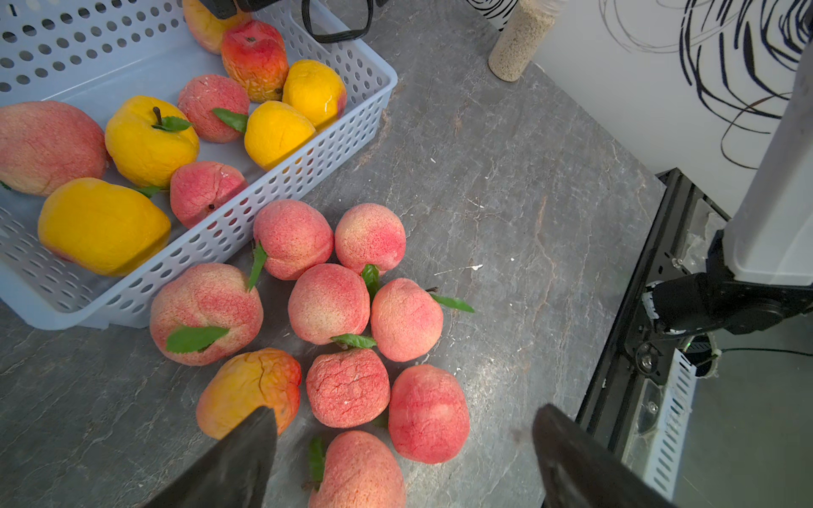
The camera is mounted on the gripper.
In the gripper's own frame, what is the left/right and up/down move toward the basket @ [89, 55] (mm)? A rough figure will do. Leave out the unit. Use signs: + is right and up.
Answer: -316, 128
Please say if the red peach @ [430, 424] is on the left or right of the tool.
Answer: right
Say whether the pink peach @ [292, 230] is less than 110 mm from the pincer tips.
Answer: No
What forward distance along the gripper's pointing direction separates the fingertips from the red peach @ [430, 424] (mm)? A rough figure will do. Leave out the unit.
Answer: 80
After a 170 mm push forward along its pointing axis, is the end effector still shy of the basket?
Answer: Yes
